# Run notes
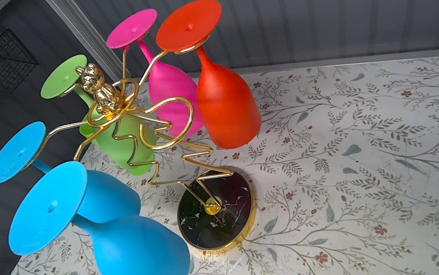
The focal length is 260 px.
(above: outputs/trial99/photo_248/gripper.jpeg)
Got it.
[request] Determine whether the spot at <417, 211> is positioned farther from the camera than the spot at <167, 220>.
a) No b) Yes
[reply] a
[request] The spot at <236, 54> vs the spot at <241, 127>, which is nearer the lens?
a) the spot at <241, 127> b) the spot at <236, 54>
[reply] a
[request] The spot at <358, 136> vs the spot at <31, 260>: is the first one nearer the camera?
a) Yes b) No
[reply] a
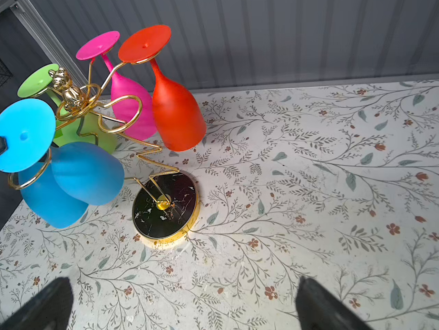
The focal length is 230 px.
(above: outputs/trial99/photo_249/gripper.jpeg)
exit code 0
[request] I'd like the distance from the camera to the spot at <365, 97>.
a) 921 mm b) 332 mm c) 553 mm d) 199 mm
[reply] c
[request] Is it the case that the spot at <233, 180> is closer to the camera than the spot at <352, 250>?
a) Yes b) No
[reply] b
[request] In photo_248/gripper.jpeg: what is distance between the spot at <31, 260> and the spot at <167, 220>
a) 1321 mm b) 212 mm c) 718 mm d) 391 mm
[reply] d
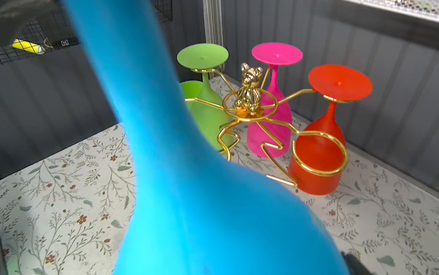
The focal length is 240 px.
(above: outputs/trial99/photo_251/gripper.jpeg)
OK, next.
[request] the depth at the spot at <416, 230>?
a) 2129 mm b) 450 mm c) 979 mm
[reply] b
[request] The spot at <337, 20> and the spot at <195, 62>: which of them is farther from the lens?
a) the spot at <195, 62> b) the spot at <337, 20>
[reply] b
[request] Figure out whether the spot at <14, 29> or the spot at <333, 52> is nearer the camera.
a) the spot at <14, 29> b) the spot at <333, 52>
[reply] a
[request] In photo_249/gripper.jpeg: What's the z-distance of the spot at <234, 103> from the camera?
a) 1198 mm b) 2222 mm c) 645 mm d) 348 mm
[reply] c
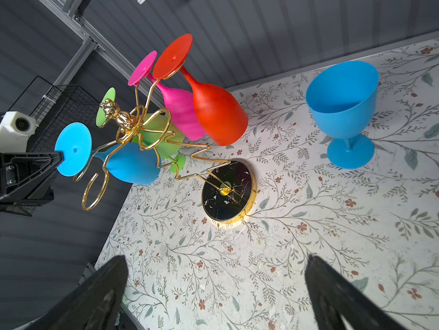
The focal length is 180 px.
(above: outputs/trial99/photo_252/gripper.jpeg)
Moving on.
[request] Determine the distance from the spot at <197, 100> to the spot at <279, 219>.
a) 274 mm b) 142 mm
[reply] a
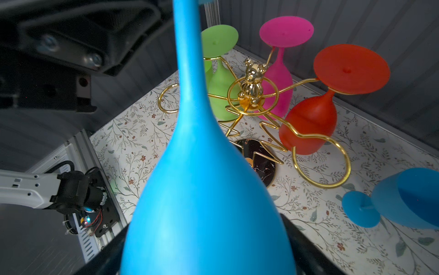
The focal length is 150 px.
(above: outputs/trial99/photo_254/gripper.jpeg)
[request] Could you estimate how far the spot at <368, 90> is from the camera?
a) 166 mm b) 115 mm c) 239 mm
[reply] a
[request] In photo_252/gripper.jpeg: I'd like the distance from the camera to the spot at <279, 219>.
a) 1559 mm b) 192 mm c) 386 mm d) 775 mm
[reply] c
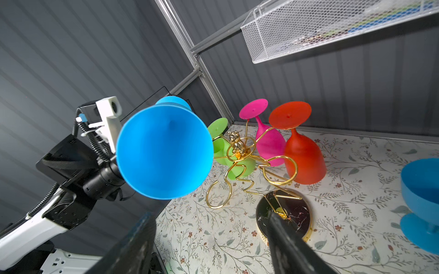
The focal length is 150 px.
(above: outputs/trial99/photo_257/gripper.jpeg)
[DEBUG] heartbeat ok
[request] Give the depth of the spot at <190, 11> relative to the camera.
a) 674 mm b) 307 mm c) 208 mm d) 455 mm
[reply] a
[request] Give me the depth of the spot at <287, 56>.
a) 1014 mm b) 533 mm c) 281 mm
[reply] b
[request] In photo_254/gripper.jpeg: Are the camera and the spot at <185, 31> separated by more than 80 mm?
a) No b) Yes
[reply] a
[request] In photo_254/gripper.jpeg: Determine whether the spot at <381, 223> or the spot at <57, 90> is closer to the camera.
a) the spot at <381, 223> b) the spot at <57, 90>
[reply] b
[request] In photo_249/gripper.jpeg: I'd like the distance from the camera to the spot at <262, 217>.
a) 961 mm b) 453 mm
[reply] b
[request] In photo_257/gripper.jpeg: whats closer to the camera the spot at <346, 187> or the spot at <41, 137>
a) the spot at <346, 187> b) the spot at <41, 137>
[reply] a
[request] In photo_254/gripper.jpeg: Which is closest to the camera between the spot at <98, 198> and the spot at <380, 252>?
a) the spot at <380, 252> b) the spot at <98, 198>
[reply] a
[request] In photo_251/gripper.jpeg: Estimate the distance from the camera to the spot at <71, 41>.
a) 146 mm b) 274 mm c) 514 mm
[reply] c
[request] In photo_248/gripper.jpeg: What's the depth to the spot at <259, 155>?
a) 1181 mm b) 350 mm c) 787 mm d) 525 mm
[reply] d
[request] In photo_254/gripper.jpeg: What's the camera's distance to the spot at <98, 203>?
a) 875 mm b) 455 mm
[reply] b
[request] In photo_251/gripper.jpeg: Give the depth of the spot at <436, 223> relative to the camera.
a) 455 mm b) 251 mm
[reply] a
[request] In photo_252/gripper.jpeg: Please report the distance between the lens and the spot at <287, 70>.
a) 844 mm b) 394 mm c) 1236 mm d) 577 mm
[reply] d
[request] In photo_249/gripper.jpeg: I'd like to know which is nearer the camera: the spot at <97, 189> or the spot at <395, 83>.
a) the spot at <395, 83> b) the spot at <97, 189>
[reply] b
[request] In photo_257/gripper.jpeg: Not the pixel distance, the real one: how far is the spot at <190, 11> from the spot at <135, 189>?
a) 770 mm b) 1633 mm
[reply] a
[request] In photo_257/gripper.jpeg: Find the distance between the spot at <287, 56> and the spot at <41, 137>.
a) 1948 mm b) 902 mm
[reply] b
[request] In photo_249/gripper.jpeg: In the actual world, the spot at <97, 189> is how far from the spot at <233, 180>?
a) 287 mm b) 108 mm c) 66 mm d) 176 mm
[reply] a
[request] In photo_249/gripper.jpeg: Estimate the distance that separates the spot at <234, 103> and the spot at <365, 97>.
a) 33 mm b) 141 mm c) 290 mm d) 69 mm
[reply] c
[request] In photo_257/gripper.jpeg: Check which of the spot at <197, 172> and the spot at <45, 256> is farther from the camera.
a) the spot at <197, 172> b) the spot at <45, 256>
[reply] b
